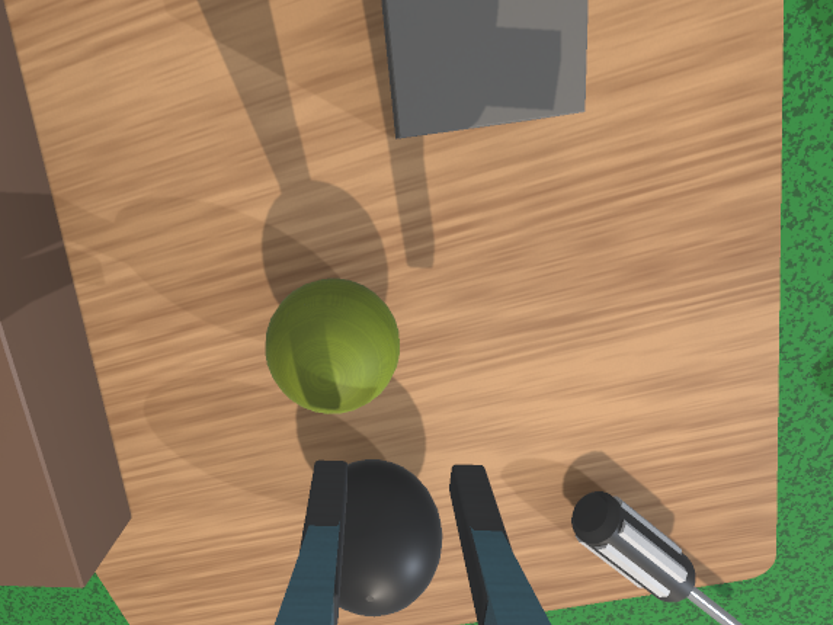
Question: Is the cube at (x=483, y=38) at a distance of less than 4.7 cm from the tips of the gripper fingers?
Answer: no

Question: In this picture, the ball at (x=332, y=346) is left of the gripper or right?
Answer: left

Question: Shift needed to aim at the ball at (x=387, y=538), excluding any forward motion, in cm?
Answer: left 0.2 cm, down 3.3 cm

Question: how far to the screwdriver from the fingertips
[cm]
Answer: 11.7 cm

